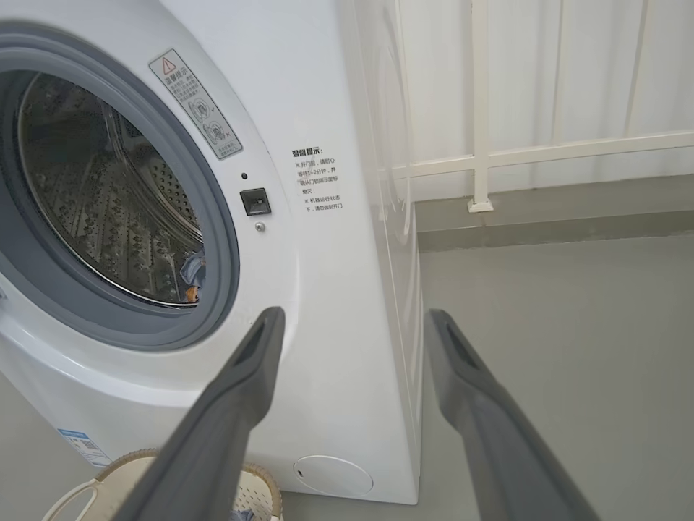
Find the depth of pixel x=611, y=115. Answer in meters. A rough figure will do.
0.86 m.
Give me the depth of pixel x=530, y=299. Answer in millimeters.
773 mm.
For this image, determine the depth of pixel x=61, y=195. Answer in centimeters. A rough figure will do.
47 cm.
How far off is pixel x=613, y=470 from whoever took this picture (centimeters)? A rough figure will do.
44 cm.
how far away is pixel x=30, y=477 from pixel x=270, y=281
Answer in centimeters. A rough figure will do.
69 cm.
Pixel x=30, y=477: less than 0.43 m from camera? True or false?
False.
